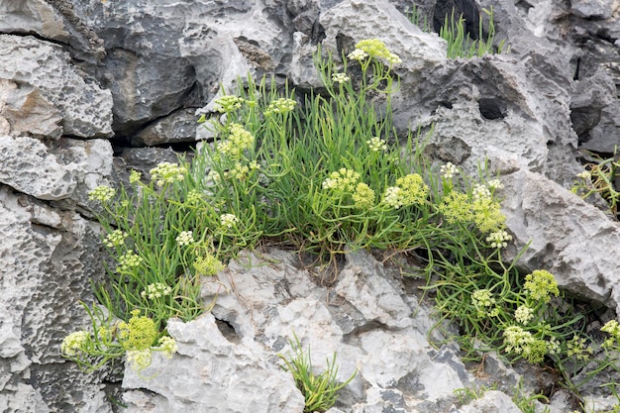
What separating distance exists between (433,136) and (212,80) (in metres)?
1.34

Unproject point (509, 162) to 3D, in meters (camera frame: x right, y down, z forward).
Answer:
(1.05, -0.23, 3.77)

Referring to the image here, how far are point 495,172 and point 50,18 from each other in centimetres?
252

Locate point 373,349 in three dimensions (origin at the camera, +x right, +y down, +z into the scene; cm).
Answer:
(30, 68, 341)

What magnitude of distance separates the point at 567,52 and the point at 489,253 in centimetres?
200

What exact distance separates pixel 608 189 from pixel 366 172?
148 cm

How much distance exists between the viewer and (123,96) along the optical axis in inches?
167

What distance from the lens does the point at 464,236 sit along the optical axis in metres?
3.69

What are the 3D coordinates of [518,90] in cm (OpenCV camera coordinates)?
(114, -64, 392)

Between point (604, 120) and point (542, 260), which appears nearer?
point (542, 260)

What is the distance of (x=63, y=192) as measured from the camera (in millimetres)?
3475

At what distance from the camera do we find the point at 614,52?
195 inches

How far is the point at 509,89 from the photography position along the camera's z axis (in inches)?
156

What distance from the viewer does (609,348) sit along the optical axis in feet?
11.4

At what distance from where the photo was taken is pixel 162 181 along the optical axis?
349 cm

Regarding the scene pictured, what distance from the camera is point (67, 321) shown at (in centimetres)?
337

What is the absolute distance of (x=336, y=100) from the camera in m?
3.96

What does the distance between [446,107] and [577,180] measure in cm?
90

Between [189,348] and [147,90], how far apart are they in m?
1.80

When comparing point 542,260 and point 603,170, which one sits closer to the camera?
point 542,260

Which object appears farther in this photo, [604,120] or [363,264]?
[604,120]
